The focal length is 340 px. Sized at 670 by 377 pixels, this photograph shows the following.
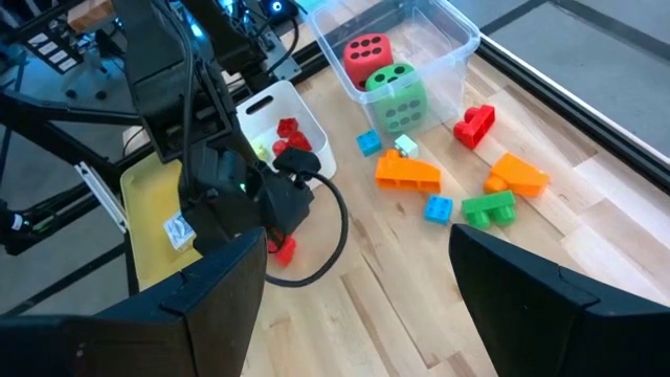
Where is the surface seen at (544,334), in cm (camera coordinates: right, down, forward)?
(4.2, 2.9, 6.6)

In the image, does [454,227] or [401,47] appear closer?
[454,227]

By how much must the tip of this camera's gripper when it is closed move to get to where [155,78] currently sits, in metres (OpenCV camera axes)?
(-0.166, -0.114, 0.189)

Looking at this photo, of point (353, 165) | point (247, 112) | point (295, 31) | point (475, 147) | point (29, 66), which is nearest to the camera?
point (475, 147)

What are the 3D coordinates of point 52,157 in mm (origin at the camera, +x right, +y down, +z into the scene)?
(-2005, -206, 2417)

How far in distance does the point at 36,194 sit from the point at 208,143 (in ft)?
8.869

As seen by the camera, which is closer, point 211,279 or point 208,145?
point 211,279

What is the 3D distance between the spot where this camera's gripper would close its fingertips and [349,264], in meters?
0.393

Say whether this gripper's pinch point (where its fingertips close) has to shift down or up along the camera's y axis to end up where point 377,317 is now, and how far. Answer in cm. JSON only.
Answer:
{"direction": "down", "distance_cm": 15.2}

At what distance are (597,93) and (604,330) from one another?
6.146 ft

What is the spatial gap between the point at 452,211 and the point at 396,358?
210 millimetres

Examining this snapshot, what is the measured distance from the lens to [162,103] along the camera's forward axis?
297 millimetres

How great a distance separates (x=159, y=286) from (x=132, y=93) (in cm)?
29.2

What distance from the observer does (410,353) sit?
411mm

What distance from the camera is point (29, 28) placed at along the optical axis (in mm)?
1366

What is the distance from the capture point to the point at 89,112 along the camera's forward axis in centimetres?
57.9

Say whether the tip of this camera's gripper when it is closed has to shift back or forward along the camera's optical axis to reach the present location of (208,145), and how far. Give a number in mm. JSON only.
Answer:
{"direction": "forward", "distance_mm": 203}

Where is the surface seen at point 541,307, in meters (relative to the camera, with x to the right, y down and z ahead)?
(0.041, 0.024, 0.067)

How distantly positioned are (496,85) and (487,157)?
0.477 ft

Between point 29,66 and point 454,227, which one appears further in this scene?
point 29,66

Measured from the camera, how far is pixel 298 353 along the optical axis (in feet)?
1.476

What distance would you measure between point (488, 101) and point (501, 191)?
17.8cm

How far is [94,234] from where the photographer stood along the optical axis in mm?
1908

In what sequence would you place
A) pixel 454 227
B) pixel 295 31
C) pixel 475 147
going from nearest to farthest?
pixel 454 227, pixel 475 147, pixel 295 31

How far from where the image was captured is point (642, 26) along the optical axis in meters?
1.574

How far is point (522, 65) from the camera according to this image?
552mm

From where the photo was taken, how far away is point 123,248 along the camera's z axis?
5.874 ft
